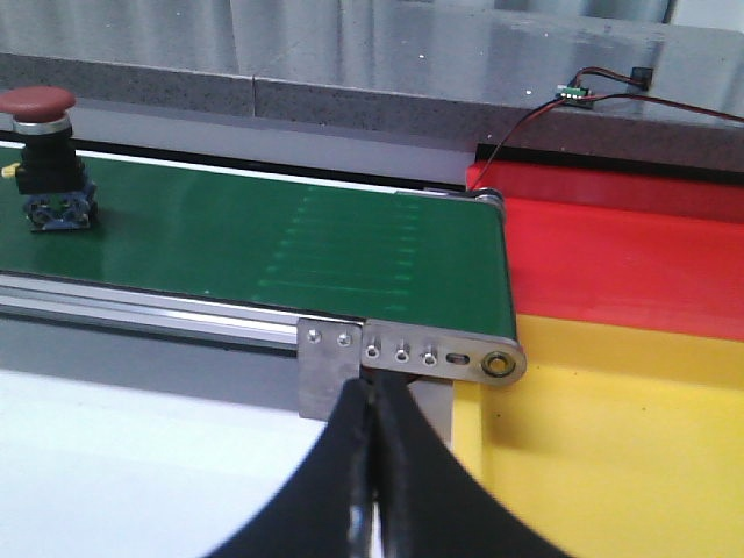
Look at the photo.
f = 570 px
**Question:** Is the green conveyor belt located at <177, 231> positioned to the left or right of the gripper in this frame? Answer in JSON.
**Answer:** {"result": "left"}

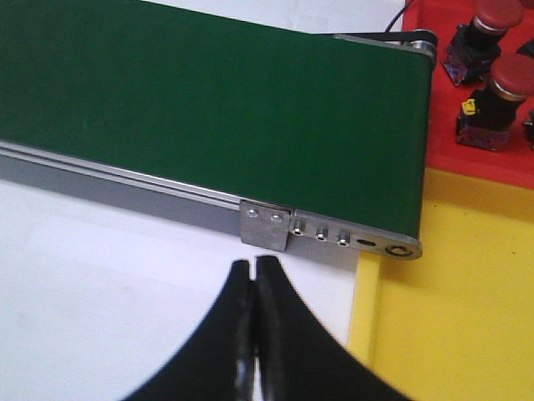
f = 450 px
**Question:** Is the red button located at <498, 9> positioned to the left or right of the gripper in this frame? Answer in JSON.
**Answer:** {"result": "right"}

